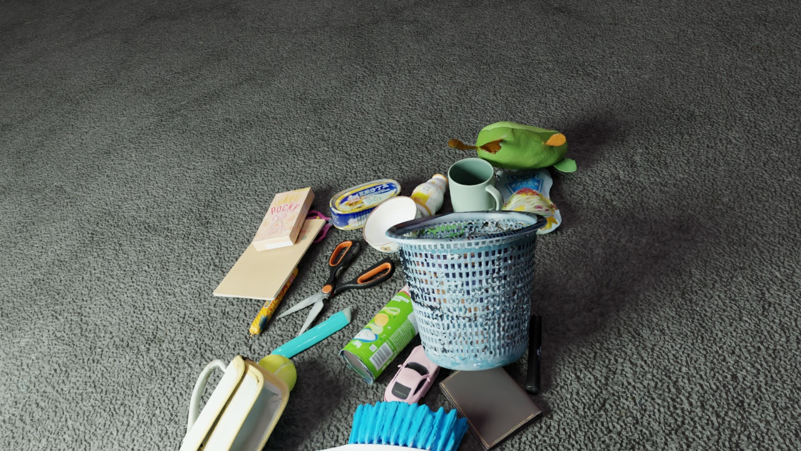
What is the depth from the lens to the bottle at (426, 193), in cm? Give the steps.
Opposite edges: (433, 174), (433, 215)
Real size parallel to the image plane ~ 7.8 cm
Apparent size = 215 - 174 = 41 px
Focal length ~ 570 px
Depth = focal length * real size / apparent size = 570 * 7.8 / 41 = 108.4 cm
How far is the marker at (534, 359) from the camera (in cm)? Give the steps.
Opposite edges: (535, 314), (532, 394)
Real size parallel to the image plane ~ 11.9 cm
Apparent size = sqrt((535 - 532)**2 + (394 - 314)**2) = 80 px
Depth = focal length * real size / apparent size = 570 * 11.9 / 80 = 84.8 cm
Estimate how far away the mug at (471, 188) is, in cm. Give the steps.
Opposite edges: (449, 195), (501, 195)
Real size parallel to the image plane ~ 9.6 cm
Apparent size = 501 - 449 = 52 px
Depth = focal length * real size / apparent size = 570 * 9.6 / 52 = 105.2 cm
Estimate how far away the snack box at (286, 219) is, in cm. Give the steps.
Opposite edges: (310, 187), (256, 250)
Real size parallel to the image plane ~ 16.5 cm
Apparent size = sqrt((310 - 256)**2 + (250 - 187)**2) = 83 px
Depth = focal length * real size / apparent size = 570 * 16.5 / 83 = 113.3 cm
